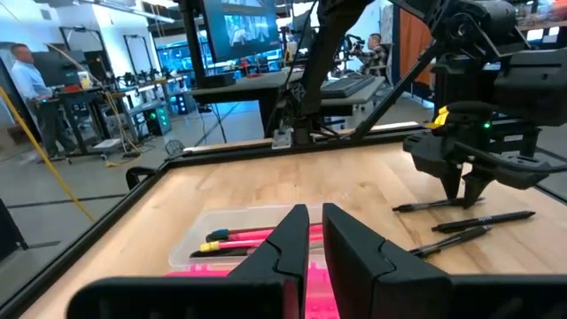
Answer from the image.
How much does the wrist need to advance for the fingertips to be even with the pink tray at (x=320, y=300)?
Around 137 mm

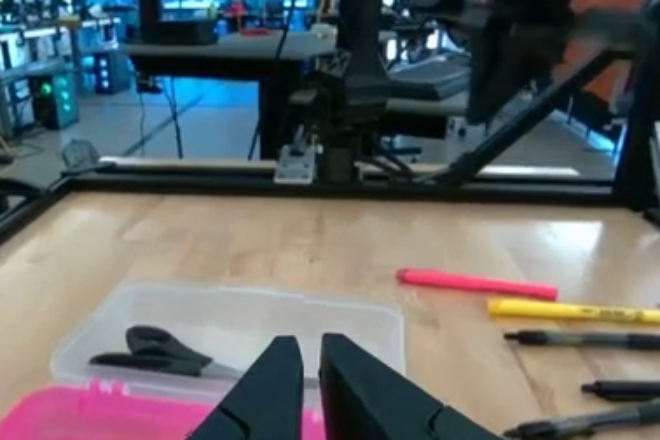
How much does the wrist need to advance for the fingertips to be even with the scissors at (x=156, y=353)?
Around 245 mm

